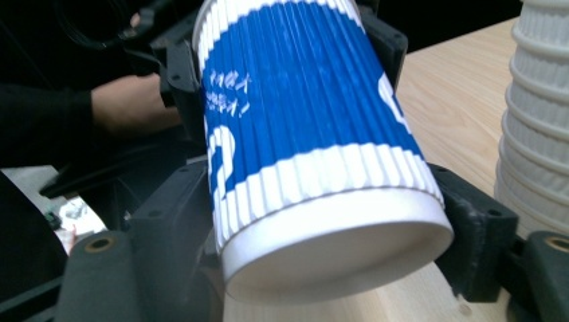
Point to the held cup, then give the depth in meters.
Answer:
(306, 116), 0.071 meters

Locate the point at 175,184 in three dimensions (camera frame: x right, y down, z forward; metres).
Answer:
(-0.030, 0.007, 0.080)

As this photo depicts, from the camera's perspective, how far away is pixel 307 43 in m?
0.087

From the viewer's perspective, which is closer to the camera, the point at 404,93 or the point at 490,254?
the point at 490,254

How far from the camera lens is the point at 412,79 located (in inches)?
16.04

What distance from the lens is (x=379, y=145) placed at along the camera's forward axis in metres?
0.071

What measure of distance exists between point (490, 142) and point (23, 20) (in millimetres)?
1218

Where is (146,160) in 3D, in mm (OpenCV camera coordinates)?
(-179, 0, 381)

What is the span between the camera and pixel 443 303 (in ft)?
0.554

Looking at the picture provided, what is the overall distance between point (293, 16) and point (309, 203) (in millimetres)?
62

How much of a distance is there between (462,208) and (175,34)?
0.402 feet

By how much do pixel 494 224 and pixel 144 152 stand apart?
1.252ft

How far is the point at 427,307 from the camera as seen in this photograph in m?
0.170

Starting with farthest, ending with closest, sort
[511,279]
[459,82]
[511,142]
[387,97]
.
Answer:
[459,82] → [511,142] → [387,97] → [511,279]

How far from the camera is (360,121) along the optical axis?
74 mm

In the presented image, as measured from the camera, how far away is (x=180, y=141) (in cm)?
36.9

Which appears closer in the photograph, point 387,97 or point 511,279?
point 511,279

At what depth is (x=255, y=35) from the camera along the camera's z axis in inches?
3.58
